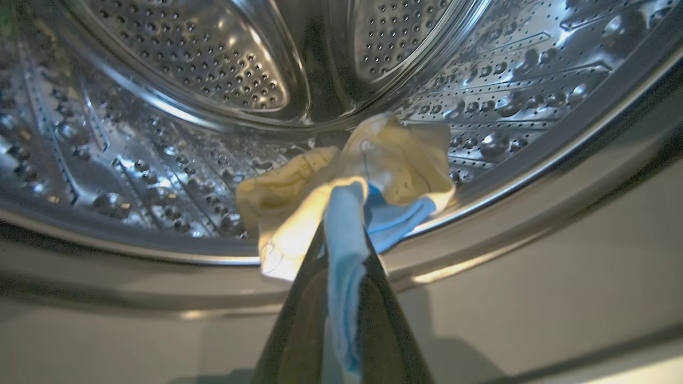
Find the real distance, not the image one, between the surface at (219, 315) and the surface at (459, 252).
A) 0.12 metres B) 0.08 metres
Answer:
A)
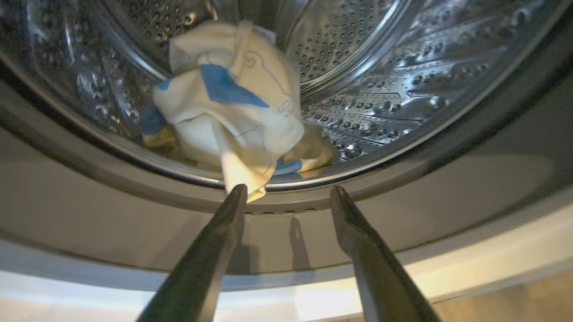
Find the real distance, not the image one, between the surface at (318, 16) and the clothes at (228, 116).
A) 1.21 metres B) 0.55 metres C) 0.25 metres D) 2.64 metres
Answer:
C)
